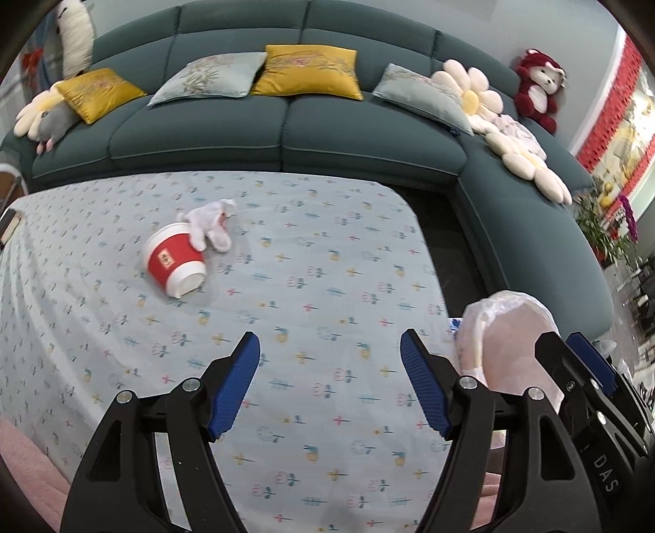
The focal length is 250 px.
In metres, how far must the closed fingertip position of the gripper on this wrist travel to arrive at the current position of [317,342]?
0.158

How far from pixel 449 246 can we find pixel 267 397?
105.6cm

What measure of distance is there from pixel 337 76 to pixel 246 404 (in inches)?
41.04

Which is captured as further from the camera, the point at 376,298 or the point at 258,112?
the point at 258,112

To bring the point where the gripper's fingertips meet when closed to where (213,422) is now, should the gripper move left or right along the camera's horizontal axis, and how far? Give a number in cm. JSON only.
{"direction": "left", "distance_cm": 3.5}

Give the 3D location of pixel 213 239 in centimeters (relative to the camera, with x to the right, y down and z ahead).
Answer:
(-15.8, -3.8, 32.0)

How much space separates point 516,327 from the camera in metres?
0.377

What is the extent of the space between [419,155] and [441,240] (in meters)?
0.435

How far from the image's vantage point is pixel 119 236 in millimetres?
307

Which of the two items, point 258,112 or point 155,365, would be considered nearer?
point 155,365

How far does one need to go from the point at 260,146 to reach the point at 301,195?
45.2 cm

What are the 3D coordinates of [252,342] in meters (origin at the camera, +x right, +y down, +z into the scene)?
(-0.035, 0.035, 0.110)

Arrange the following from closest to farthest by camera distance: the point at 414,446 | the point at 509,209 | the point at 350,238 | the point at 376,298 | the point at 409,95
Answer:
1. the point at 414,446
2. the point at 376,298
3. the point at 350,238
4. the point at 509,209
5. the point at 409,95

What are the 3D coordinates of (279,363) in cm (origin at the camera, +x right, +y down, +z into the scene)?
(-5.3, 10.5, 25.8)

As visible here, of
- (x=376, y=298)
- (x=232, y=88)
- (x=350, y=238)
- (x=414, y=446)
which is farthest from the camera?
(x=232, y=88)

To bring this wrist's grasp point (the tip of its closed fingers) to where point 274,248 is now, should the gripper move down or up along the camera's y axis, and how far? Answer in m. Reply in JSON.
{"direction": "up", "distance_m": 0.061}

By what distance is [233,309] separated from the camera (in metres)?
0.284

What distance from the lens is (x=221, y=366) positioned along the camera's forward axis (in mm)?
86

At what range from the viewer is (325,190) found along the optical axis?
435mm

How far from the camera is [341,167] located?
2.715 ft

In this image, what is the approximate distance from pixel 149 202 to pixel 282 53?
95.0cm

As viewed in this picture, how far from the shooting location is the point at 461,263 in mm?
1014

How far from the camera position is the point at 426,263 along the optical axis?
0.376m

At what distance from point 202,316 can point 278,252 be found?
0.134 metres

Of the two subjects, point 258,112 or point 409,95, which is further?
point 409,95

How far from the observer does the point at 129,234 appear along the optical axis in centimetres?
31.3

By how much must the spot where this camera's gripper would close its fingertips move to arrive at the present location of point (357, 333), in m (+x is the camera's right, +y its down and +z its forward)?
(0.036, 0.045, 0.163)
